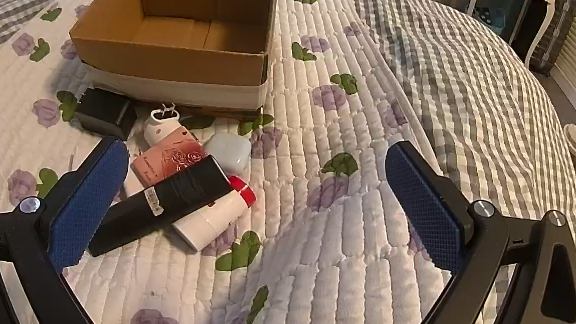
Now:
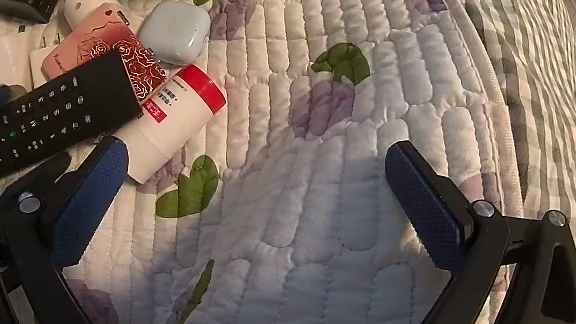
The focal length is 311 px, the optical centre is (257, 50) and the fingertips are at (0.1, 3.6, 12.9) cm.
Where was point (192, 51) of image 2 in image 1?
[240, 166]
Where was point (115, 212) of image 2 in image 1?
[185, 267]
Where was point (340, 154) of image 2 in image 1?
[341, 214]
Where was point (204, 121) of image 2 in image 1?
[245, 210]
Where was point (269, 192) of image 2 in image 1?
[299, 242]
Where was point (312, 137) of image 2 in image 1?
[323, 209]
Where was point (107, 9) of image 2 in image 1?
[182, 131]
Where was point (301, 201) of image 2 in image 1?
[320, 240]
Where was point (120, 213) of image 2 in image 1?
[189, 268]
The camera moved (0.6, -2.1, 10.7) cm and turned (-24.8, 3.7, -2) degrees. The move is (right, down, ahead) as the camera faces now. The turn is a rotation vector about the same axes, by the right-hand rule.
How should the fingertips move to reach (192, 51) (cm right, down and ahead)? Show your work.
Same point in image 1: (240, 166)
Lens distortion: small
With the camera's turn undone = (240, 166) rotated by (24.8, -3.7, 2) degrees = (220, 26)
Shift in x = 220 − 192 = 28 px
Pixels from centre = 220 − 257 = -37 px
Depth = (focal length × move right − pixels from centre × move ahead) ÷ shift = (311 × 0.6 − (-37) × 10.7) ÷ 28 = (186.6 − (-395.9)) ÷ 28 = 582.5 ÷ 28 = 20.8 cm
Right of the camera = (x − centre x) × depth ÷ focal length = (192 − 257) × 20.8 ÷ 311 = -4.3 cm
Down from the camera = (y − centre y) × depth ÷ focal length = (51 − 50) × 20.8 ÷ 311 = 0.1 cm
Offset = (right, down, depth) − fingertips = (-4.3, 0.1, 20.8) − (0.1, 3.6, 12.9) = (-4.4, -3.5, 7.9) cm
Between the fingers? no
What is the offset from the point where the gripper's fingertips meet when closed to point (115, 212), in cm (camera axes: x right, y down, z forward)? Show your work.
Same point in image 1: (185, 267)
Lens distortion: too large to triangulate
Depth by eye ≈ 15.6 cm
Right of the camera ≈ -8.7 cm
Down from the camera ≈ 9.9 cm
Offset = (right, down, depth) − fingertips = (-8.7, 9.9, 15.6) − (0.1, 3.6, 12.9) = (-8.8, 6.3, 2.7) cm
Between the fingers? no
